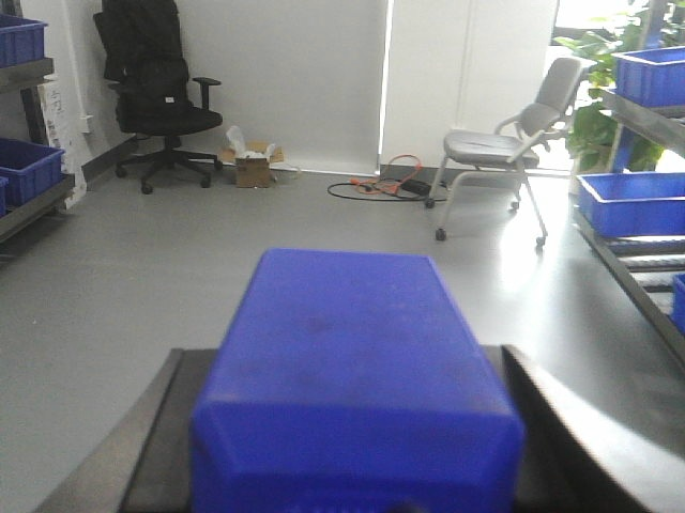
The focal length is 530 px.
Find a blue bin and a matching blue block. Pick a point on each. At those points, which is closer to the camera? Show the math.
Blue bin: at (634, 204), depth ≈ 187.7 cm
Matching blue block: at (348, 354), depth ≈ 8.3 cm
Depths: 8.3 < 187.7
Closer to the camera: matching blue block
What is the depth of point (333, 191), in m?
3.06
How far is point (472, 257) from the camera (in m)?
2.39
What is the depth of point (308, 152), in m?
3.28
